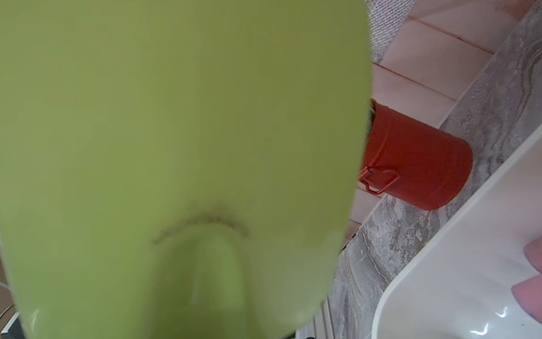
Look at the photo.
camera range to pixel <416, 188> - 397 millimeters
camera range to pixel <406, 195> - 407 millimeters
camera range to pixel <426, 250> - 303 millimeters
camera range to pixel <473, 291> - 314 millimeters
